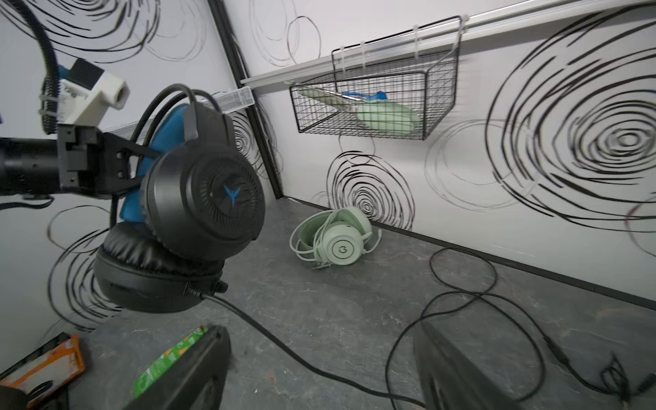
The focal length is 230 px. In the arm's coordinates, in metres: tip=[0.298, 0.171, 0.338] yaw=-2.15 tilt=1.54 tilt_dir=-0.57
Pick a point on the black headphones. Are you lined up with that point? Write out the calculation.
Black headphones: at (160, 258)
Spot straight below the gripper: below the image
Error right in the image ≈ -0.132 m
Error up in the image ≈ 0.087 m
Image right, in the arm's axes = (cos(yaw), sin(yaw)) = (cos(-2.15), sin(-2.15)) = (-0.547, -0.837)
Image up, in the arm's axes = (-sin(yaw), cos(yaw)) = (0.837, -0.547)
Move = error right × image right + error up × image up = -0.132 × (-0.547, -0.837) + 0.087 × (0.837, -0.547) = (0.145, 0.063) m
Target = tip + move = (0.298, 0.171) + (0.145, 0.063) = (0.443, 0.234) m
Distance to move = √(0.145² + 0.063²) = 0.158 m
Lined up (within 0.02 m)? 0.158 ≥ 0.02, so no
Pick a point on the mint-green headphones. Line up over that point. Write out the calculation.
Mint-green headphones: at (336, 232)
Spot straight below the gripper: below the image
Error right in the image ≈ 0.000 m
Error up in the image ≈ 0.376 m
Image right, in the arm's axes = (cos(yaw), sin(yaw)) = (cos(-2.15), sin(-2.15)) = (-0.547, -0.837)
Image up, in the arm's axes = (-sin(yaw), cos(yaw)) = (0.837, -0.547)
Move = error right × image right + error up × image up = 0.000 × (-0.547, -0.837) + 0.376 × (0.837, -0.547) = (0.315, -0.206) m
Target = tip + move = (0.298, 0.171) + (0.315, -0.206) = (0.613, -0.035) m
Distance to move = √(0.315² + (-0.206)²) = 0.376 m
Lined up already (within 0.02 m)? 0.376 ≥ 0.02, so no
